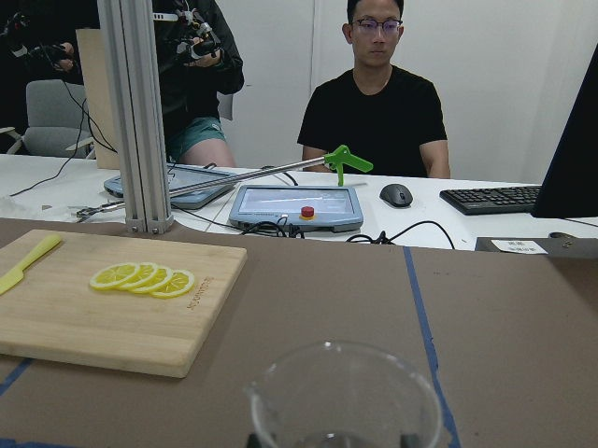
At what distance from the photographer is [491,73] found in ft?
7.707

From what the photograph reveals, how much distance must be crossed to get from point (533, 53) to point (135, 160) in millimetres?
2371

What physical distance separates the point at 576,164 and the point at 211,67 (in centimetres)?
127.0

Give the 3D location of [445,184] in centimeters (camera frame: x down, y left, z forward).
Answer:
(-11.3, -42.8, 127.4)

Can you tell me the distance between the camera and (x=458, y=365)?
0.433 meters

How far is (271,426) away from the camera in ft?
0.838

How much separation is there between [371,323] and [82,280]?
34.8 centimetres

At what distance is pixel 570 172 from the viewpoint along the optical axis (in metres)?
0.663

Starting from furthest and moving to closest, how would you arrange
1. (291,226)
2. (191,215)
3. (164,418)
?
(191,215) > (291,226) > (164,418)

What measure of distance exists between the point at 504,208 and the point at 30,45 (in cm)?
136.1

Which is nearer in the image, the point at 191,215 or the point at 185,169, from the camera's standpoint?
the point at 191,215

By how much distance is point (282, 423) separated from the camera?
0.838 ft

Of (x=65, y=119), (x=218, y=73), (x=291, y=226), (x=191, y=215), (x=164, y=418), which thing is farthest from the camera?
(x=65, y=119)

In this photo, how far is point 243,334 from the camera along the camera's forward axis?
46.7 cm

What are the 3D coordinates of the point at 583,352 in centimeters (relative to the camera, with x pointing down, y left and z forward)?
(13.8, -30.0, 45.6)

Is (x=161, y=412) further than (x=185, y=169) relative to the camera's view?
No

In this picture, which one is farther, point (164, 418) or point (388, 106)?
point (388, 106)

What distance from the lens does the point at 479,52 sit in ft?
7.595

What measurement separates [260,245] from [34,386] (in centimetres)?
34.2

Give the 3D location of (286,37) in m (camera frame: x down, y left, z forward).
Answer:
(-1.004, 0.074, 2.345)

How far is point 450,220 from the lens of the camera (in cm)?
103.0

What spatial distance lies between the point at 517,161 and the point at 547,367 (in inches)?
93.74

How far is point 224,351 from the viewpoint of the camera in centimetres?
44.1
